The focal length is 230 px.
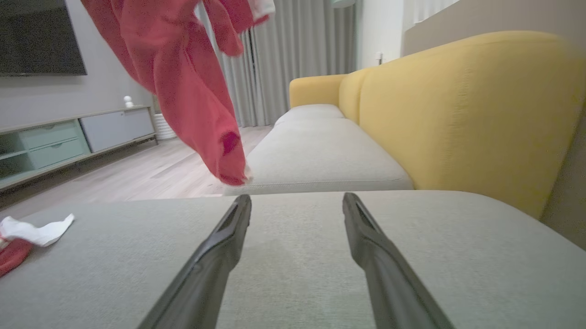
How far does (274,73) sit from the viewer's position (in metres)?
3.492

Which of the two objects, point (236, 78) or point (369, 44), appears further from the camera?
point (236, 78)

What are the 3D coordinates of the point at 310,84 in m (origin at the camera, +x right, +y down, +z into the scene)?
(0.200, -1.168, 2.677)

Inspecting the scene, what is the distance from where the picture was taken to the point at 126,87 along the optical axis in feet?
9.263

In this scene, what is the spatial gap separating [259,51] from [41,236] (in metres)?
3.682

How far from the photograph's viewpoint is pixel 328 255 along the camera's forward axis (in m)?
0.287

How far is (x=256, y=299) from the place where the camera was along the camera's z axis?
0.768 feet

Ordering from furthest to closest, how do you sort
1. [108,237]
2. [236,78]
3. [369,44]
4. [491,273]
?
[236,78], [369,44], [108,237], [491,273]

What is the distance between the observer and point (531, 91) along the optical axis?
1.482ft

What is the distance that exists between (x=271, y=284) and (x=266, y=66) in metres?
3.753

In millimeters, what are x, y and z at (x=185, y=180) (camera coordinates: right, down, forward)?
(-802, -19, 1679)

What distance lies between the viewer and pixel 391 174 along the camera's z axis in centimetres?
64.6

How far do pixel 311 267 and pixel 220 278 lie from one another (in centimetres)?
21.4

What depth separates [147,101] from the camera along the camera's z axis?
3.174 metres

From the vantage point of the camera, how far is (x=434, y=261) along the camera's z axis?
0.269 metres

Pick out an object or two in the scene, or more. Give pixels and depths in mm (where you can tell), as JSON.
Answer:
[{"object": "low cabinet", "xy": [69, 136], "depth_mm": 1830}, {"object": "garment", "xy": [182, 92]}]

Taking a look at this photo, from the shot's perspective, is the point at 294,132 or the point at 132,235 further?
the point at 294,132

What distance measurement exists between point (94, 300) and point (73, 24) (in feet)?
10.735
